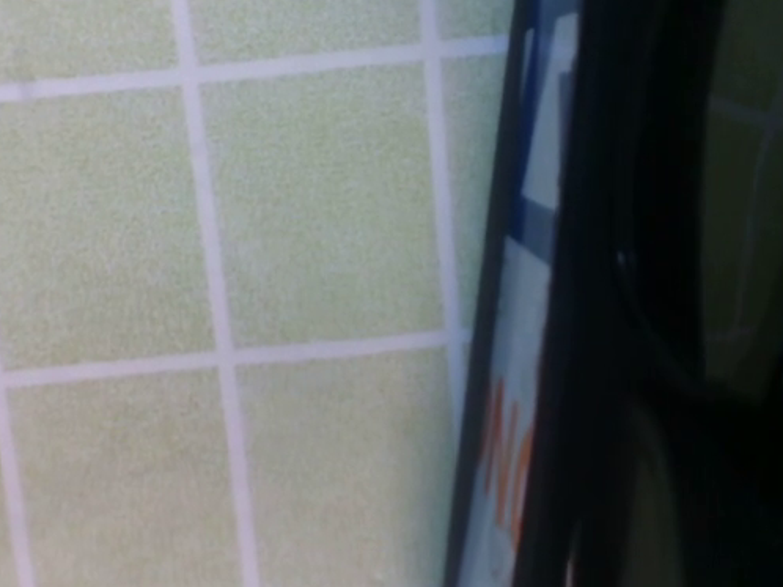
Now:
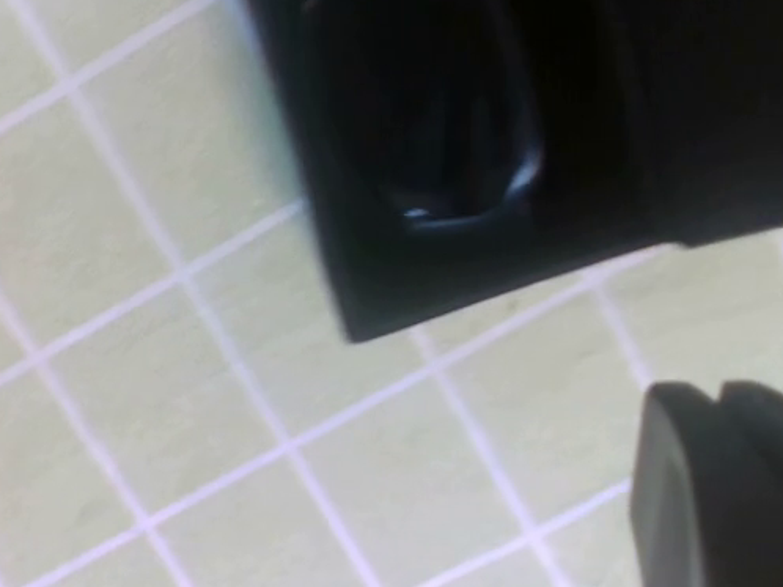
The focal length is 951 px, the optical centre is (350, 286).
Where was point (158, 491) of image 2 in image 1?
out of view
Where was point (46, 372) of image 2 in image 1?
out of view
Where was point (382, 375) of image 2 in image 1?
out of view
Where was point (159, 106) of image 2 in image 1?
[324, 427]
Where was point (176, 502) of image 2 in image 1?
out of view
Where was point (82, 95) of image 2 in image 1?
[242, 377]
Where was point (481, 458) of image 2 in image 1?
out of view
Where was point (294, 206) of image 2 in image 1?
out of view
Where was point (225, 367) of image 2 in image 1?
out of view
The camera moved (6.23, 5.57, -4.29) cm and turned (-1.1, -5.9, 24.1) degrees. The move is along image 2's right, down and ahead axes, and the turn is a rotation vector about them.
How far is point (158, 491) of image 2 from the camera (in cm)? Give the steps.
Same point in image 1: out of view, so can't triangulate
Depth by eye: about 22.4 cm
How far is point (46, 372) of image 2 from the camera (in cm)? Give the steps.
Same point in image 1: out of view, so can't triangulate
Depth by eye: about 21.9 cm
